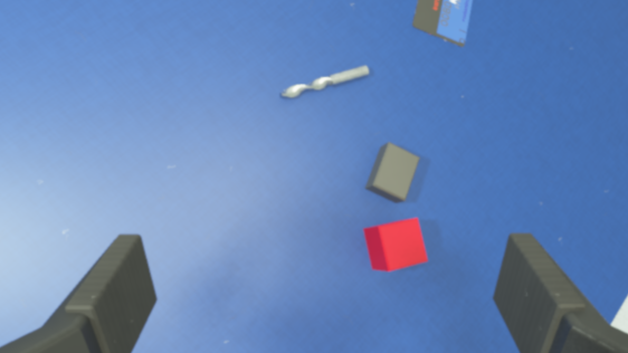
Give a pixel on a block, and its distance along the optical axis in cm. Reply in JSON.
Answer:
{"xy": [395, 245], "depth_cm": 28.9}

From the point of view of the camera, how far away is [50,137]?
27.5 centimetres

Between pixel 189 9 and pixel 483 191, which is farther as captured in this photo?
pixel 483 191

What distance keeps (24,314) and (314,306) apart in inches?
7.21

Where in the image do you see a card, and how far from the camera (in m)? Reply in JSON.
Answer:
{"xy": [445, 5], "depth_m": 0.375}

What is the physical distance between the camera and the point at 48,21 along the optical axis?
28.7 centimetres

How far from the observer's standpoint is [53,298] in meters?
0.260

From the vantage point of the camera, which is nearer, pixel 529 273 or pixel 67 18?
pixel 529 273

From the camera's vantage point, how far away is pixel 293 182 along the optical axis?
1.020ft

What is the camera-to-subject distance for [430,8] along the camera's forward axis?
37.0 centimetres

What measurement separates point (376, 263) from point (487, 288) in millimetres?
108

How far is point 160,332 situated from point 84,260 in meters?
0.067

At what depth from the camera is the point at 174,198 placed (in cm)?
28.8

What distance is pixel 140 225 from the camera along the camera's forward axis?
0.279m

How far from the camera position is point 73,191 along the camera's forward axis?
272 mm

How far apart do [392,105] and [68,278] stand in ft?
0.876

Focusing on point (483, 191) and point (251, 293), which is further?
point (483, 191)

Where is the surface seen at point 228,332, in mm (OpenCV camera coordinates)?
(-58, 106, 282)

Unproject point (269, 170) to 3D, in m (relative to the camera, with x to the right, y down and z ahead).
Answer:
(-0.033, -0.005, 0.308)
